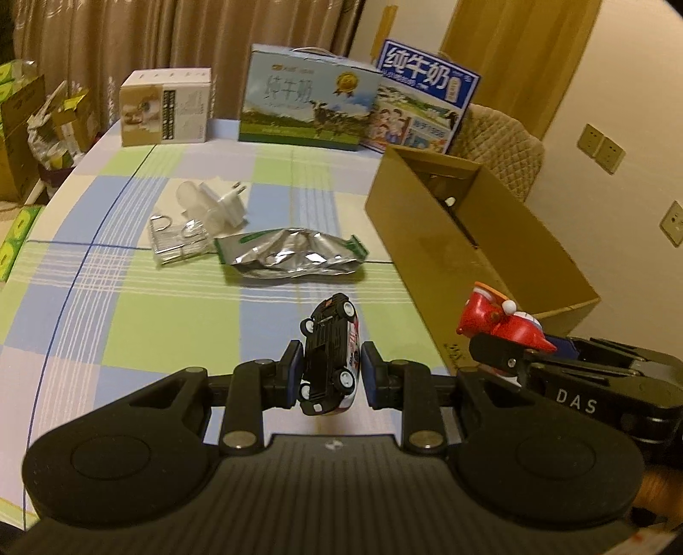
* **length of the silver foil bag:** 18.1 cm
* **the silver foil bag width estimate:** 6.0 cm
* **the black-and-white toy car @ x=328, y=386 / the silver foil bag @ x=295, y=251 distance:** 26.7 cm
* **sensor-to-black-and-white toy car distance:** 13.5 cm
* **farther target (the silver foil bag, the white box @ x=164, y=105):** the white box
